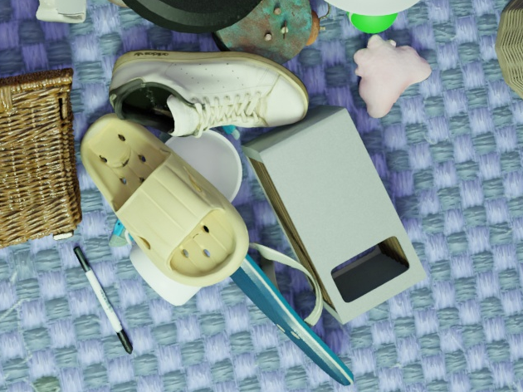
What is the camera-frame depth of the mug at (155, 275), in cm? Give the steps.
Edges: (130, 249), (194, 294)
True size parallel to the image plane ≈ 9.5 cm
Size in the image = √((194 - 130)² + (294 - 249)²) = 78 px
Focal length ≈ 760 px
Depth = focal length × true size / size in the image = 760 × 9.5 / 78 = 92.6 cm
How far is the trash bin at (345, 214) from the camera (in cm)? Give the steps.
Edges: (292, 124), (381, 302)
True size parallel to the image plane ≈ 24.4 cm
Size in the image = √((381 - 292)² + (302 - 124)²) = 199 px
Depth = focal length × true size / size in the image = 760 × 24.4 / 199 = 93.2 cm
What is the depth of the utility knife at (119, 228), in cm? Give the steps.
Edges: (161, 133), (117, 247)
True size parallel to the image plane ≈ 15.2 cm
Size in the image = √((161 - 117)² + (247 - 133)²) = 122 px
Depth = focal length × true size / size in the image = 760 × 15.2 / 122 = 94.7 cm
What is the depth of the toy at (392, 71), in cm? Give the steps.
Edges: (368, 113), (426, 60)
True size parallel to the image plane ≈ 10.1 cm
Size in the image = √((426 - 368)² + (113 - 60)²) = 79 px
Depth = focal length × true size / size in the image = 760 × 10.1 / 79 = 97.2 cm
